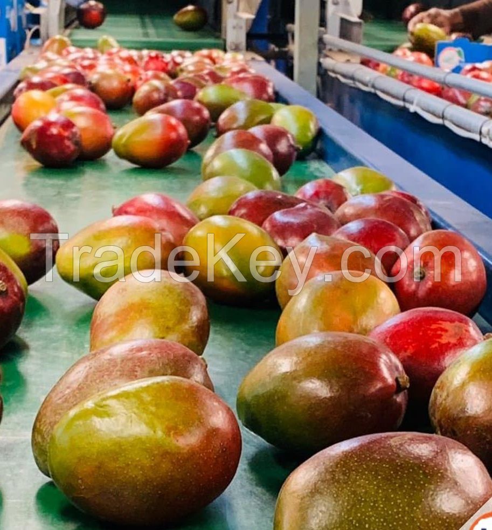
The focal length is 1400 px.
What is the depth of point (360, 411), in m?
0.90
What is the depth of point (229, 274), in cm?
106.4
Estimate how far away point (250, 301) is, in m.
1.08
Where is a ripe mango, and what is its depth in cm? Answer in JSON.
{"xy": [146, 452], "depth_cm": 86.2}
